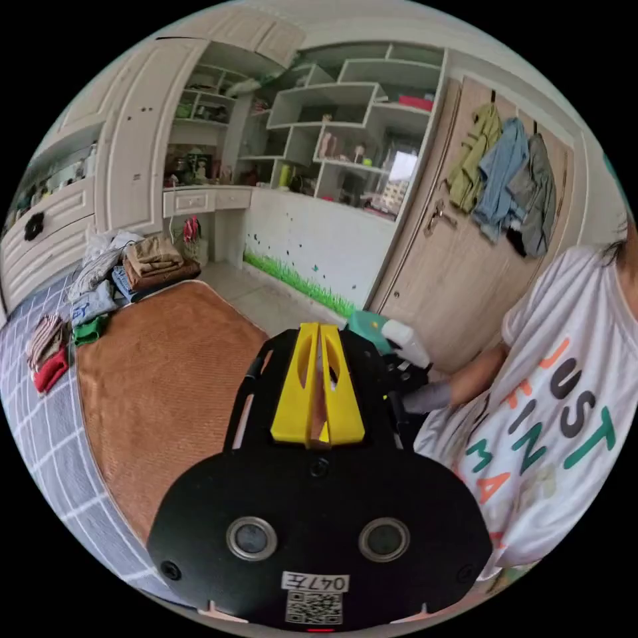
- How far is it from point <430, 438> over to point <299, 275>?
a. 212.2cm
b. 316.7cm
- a. 212.2cm
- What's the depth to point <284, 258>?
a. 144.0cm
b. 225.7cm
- b. 225.7cm
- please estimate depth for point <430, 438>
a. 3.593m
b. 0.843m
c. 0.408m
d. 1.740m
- c. 0.408m
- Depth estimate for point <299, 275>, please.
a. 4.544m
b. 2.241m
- b. 2.241m
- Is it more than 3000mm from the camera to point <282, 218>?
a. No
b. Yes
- a. No
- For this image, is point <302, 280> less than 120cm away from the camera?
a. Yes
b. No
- b. No
